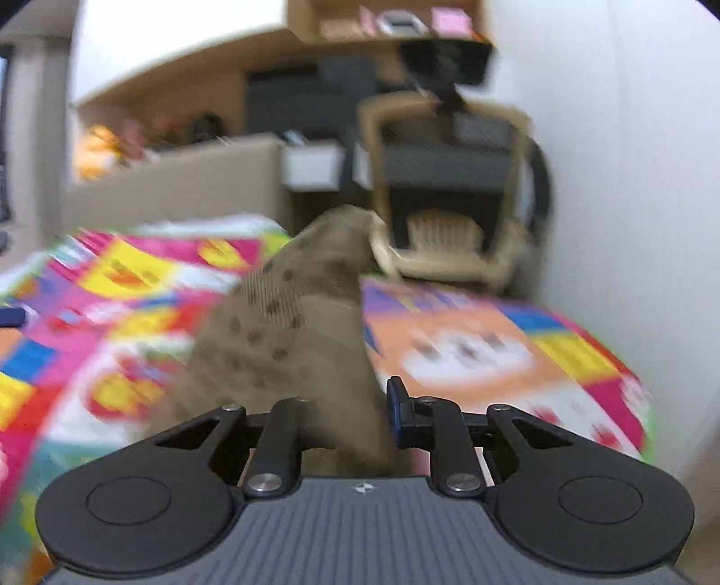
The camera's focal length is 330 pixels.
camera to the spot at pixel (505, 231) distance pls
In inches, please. 35
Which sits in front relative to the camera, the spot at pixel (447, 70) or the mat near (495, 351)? mat near (495, 351)
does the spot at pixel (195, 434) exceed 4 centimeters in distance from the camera Yes.
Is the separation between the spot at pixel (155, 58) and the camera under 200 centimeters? Yes.
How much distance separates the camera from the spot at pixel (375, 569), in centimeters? 4
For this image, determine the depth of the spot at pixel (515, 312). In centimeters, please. 46
